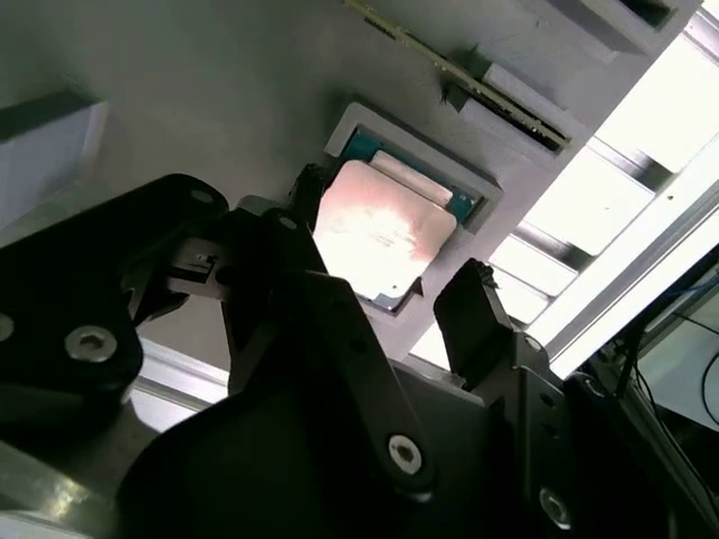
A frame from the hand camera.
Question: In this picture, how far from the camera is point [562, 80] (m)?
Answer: 0.135 metres

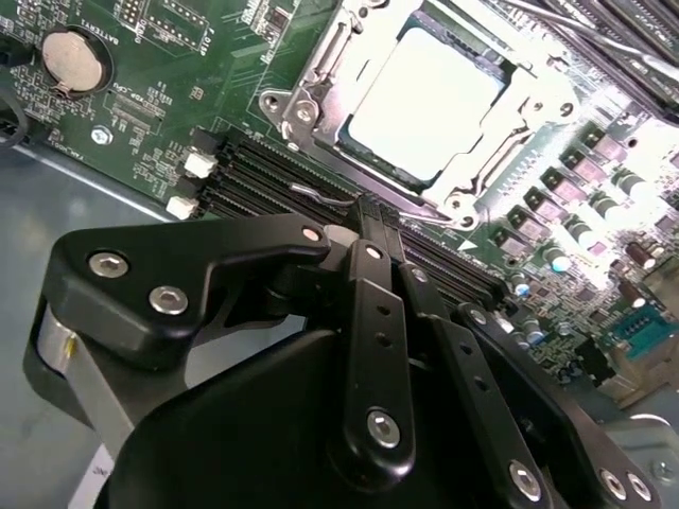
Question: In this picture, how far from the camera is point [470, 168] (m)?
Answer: 0.162 metres

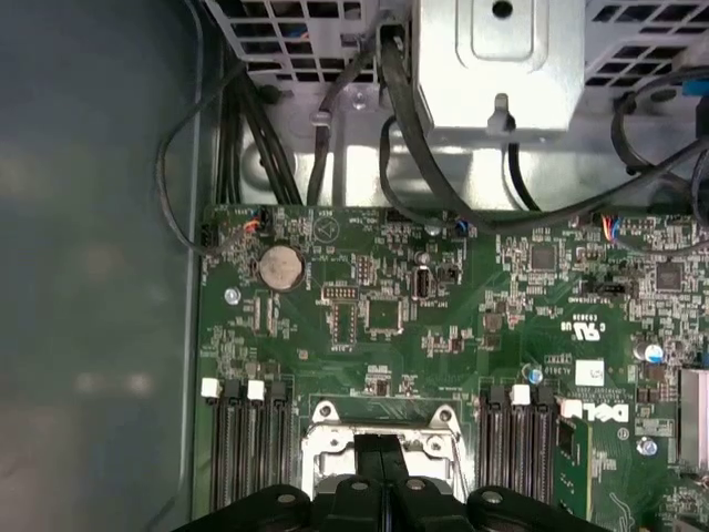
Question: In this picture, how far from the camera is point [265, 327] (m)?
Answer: 0.209 metres

